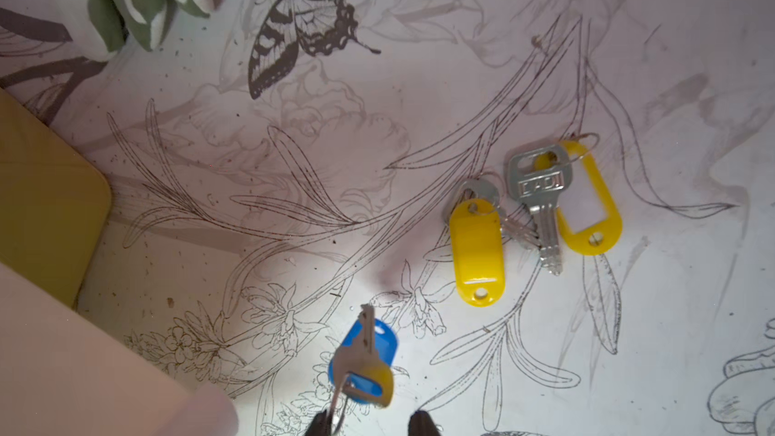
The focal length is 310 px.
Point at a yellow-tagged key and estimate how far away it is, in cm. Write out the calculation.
Pixel: (476, 240)
Edge pixels: (472, 199), (484, 306)
Size in pixels = √((484 - 472)² + (306 - 199)²) = 108 px
Physical size ≈ 4.8 cm
Depth = focal length × physical size / size in pixels = 310 × 4.8 / 108 = 13.8 cm
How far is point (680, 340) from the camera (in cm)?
13.8
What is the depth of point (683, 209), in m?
0.128
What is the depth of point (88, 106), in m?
0.177
